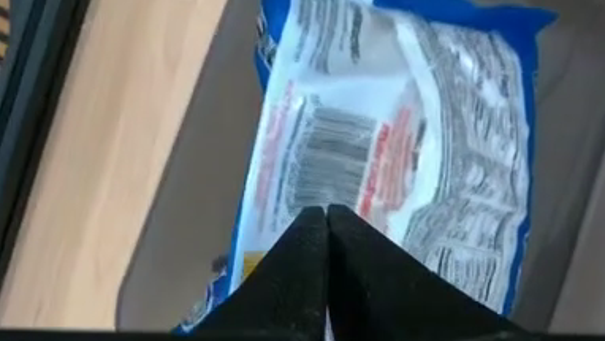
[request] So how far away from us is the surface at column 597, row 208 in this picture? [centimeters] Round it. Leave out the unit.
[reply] 20
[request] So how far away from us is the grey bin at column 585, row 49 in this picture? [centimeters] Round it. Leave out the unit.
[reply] 20
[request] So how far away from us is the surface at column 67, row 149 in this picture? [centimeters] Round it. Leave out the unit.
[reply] 23
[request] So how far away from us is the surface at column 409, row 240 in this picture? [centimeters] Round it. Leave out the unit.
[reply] 15
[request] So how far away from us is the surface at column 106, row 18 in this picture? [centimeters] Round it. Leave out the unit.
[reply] 23
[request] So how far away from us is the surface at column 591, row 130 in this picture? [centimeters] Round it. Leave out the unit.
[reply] 20
